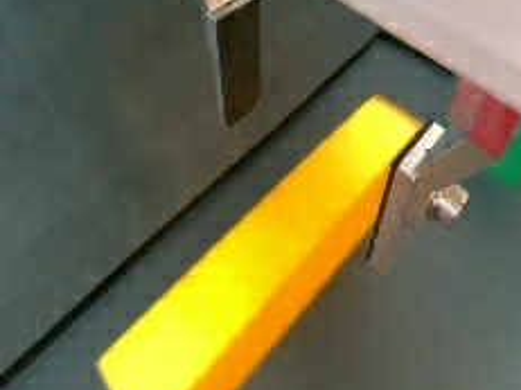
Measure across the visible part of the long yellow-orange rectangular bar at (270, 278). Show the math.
Actual span ≈ 5.4 cm
Edges: (223, 239), (305, 307)
Apparent span = √((305 − 223)² + (307 − 239)²) = 107 px
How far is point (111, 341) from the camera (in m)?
0.197
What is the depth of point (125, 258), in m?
0.213
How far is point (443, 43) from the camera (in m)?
0.062
